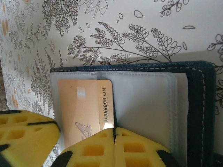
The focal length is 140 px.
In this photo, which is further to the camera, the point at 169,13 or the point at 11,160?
the point at 11,160

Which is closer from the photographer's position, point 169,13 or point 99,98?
point 169,13

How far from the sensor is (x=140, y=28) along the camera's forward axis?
0.254 ft

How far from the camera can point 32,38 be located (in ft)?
0.68

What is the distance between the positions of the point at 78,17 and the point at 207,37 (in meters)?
0.10

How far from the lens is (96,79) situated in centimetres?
10.3

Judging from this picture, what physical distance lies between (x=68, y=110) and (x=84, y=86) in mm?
39

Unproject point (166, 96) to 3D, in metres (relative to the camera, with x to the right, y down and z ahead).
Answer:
(0.028, 0.007, 0.070)

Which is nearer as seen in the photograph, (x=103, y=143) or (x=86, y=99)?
(x=103, y=143)

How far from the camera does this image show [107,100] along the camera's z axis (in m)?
0.10

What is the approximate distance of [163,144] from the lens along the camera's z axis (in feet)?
0.24

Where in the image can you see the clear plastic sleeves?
(146, 104)

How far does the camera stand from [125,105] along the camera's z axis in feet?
0.29

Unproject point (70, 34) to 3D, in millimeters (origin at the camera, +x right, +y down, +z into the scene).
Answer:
(-40, -47, 129)

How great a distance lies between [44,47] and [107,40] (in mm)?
121

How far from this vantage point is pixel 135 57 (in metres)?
0.08

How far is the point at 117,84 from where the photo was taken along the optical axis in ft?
0.29

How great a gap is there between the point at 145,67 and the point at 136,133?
40 mm
